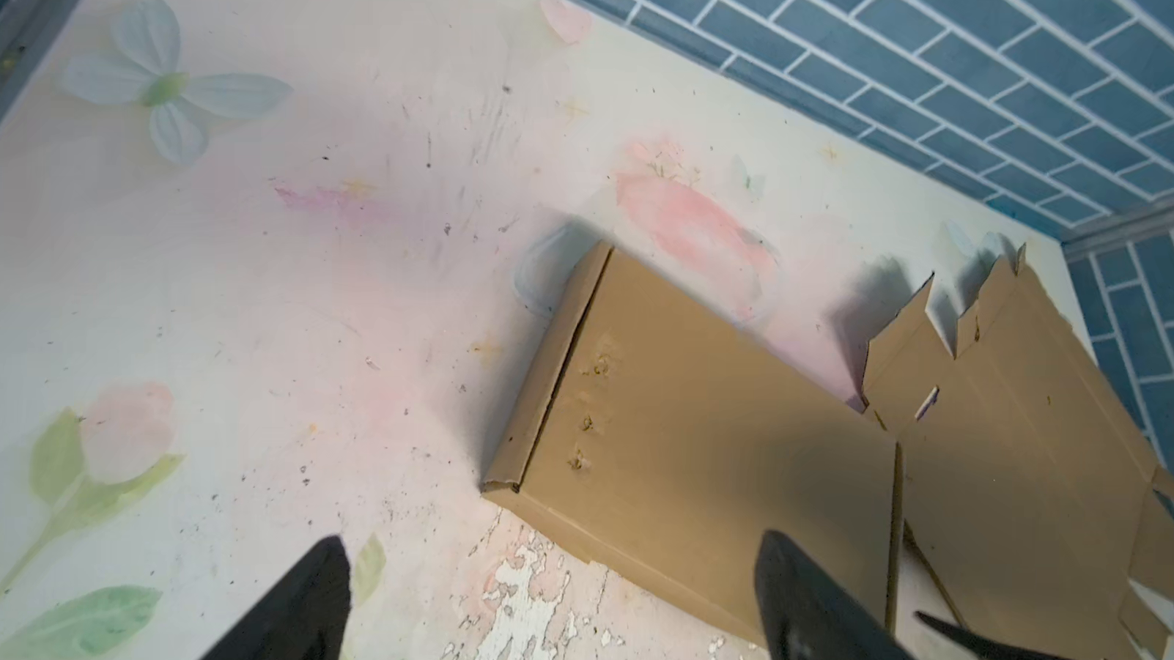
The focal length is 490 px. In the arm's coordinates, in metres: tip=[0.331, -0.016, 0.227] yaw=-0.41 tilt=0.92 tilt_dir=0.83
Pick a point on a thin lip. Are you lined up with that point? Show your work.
Thin lip: at (545, 392)
Going straight down, the gripper lands at: (386, 511)
Offset right in the image ~ 0.076 m
Offset up in the image ~ 0.059 m
Image right, in the arm's axes = (cos(yaw), sin(yaw)) = (cos(-0.41), sin(-0.41)) = (0.917, -0.399)
Image up, in the arm's axes = (-sin(yaw), cos(yaw)) = (0.399, 0.917)
Move = offset right * image right + offset up * image up = 0.076 * (0.917, -0.399) + 0.059 * (0.399, 0.917) = (0.093, 0.024) m
Goal = tip + move = (0.331, -0.016) + (0.093, 0.024) = (0.424, 0.008) m
Length of the move = sqrt(0.093**2 + 0.024**2) = 0.096 m
Lined up (within 0.02 m)? 0.096 >= 0.02, so no
